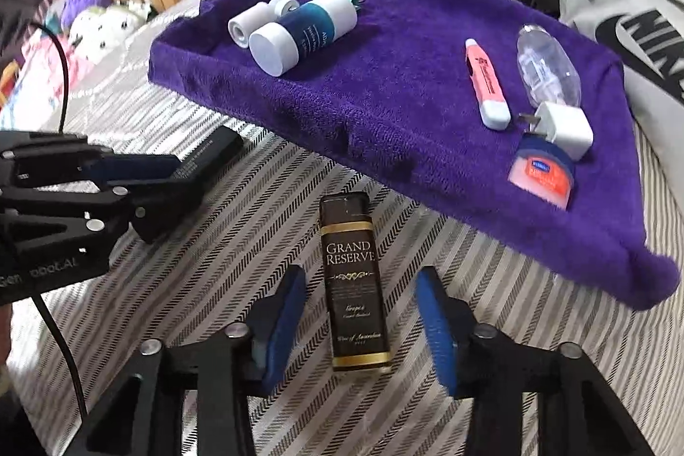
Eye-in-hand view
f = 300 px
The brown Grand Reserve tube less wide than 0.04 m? Yes.
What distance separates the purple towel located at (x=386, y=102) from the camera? 0.171 m.
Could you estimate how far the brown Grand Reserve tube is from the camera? 0.113 m.
